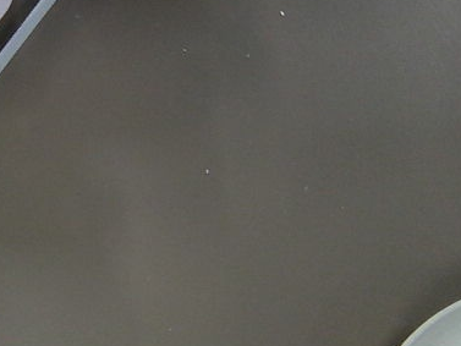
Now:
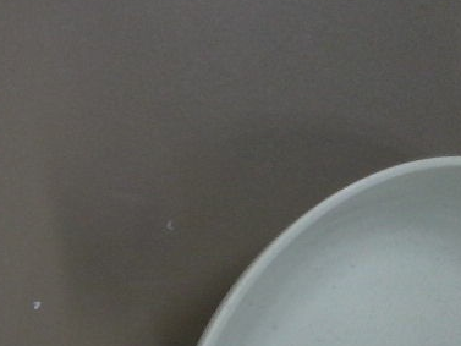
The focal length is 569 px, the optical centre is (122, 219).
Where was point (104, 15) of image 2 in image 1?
[386, 222]
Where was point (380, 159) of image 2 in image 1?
out of view
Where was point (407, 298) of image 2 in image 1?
out of view
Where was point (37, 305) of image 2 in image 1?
out of view
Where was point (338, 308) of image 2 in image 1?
out of view
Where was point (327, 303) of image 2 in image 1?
out of view
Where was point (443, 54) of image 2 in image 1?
out of view
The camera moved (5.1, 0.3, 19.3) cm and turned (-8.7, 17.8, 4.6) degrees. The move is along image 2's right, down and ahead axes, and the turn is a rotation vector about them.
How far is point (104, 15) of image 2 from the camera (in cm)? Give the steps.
Same point in image 1: (386, 222)
Lens distortion: small
Corrected for the turn = (386, 222) rotated by (8.7, -17.8, -4.6) degrees = (191, 125)
Parallax in y = 125 - 15 = 110 px
Pixels from centre = 125 - 219 = -94 px
Depth = (focal length * move down - pixels from centre * move ahead) / parallax = (569 * 0.3 - (-94) * 19.3) / 110 = (170.7 - (-1814.2)) / 110 = 1984.9 / 110 = 18.0 cm
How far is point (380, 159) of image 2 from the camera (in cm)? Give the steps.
Same point in image 1: out of view, so can't triangulate
Depth: about 20.6 cm
